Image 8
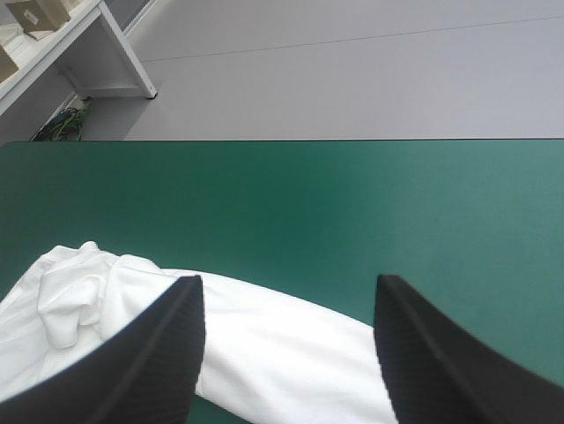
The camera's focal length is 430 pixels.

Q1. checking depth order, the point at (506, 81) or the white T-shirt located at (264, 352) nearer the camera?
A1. The white T-shirt located at (264, 352).

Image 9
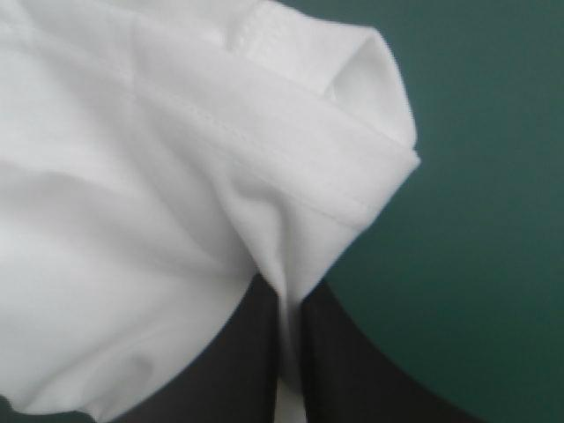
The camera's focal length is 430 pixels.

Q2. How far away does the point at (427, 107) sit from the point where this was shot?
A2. 0.6 ft.

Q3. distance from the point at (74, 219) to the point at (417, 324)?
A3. 0.5 ft.

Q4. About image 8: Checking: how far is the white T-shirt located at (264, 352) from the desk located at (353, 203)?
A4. 0.7 ft.

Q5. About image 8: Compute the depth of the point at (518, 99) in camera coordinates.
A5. 5.4 ft.

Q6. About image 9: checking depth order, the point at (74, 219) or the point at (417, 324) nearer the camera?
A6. The point at (74, 219).

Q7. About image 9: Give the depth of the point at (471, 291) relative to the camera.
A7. 0.6 ft.

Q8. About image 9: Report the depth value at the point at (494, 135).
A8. 0.6 ft.

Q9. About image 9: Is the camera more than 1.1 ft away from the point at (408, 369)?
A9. Nope.

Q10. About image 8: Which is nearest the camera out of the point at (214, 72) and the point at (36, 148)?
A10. The point at (36, 148).

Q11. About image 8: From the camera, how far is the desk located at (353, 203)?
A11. 1.9 ft.

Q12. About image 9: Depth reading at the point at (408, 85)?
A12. 0.6 ft.

